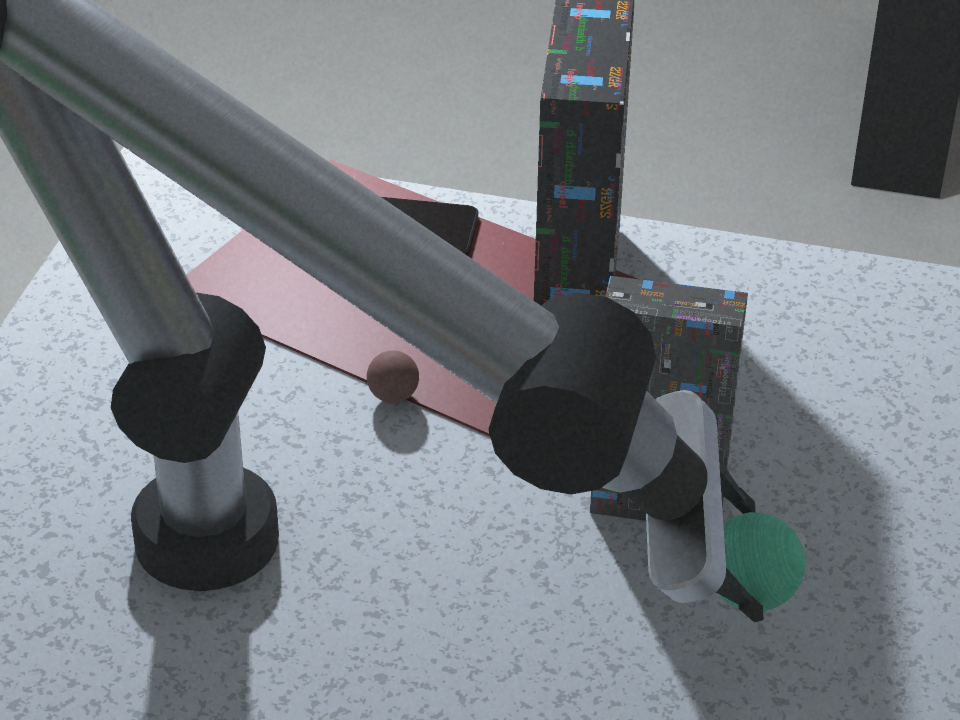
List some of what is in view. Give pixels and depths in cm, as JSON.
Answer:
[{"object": "ball", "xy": [764, 557], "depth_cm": 128.8}]

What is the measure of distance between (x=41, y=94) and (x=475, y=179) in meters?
1.864

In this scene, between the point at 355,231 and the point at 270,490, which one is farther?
the point at 270,490

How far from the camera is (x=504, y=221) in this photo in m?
1.738

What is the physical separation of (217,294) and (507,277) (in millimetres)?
236

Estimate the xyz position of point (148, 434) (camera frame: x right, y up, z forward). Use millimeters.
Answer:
(-215, -48, 1326)

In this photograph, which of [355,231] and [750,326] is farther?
[750,326]

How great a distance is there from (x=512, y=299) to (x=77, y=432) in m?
0.521

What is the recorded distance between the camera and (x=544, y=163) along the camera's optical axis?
1.490 m

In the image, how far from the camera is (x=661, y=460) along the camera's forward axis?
1.164m

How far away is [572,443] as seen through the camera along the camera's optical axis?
1.104m

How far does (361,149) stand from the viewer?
10.173 feet

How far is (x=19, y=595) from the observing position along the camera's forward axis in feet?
4.596

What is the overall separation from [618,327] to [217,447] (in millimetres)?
318

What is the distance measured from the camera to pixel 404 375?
1.528 m

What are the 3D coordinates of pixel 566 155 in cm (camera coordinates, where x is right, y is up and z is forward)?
(6.3, 14.8, 148.4)

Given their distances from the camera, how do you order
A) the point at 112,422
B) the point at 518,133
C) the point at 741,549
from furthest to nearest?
the point at 518,133 → the point at 112,422 → the point at 741,549

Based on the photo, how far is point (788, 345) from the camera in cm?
161.5
